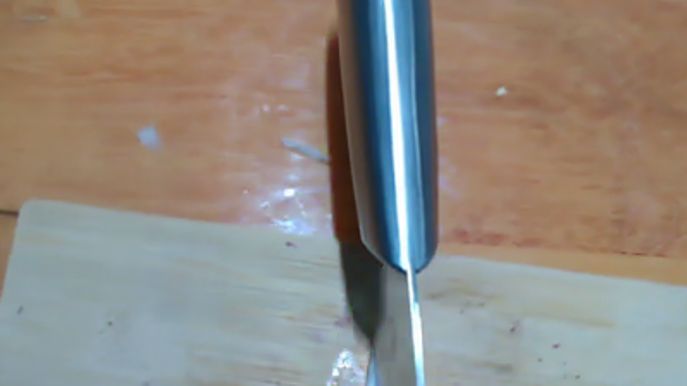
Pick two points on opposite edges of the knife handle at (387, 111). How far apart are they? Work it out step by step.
Physical span: about 2.1 cm
Edge pixels: (346, 113), (434, 109)
Apparent span = sqrt((434 - 346)^2 + (113 - 109)^2) = 88 px
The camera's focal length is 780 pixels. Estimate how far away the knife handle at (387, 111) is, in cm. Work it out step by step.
Distance from the camera = focal length * physical span / apparent span = 780 * 2.1 / 88 = 18.6 cm
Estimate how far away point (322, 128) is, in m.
0.296
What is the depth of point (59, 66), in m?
0.307
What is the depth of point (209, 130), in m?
0.298
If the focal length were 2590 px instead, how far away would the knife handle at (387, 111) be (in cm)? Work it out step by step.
Distance from the camera = focal length * physical span / apparent span = 2590 * 2.1 / 88 = 61.8 cm
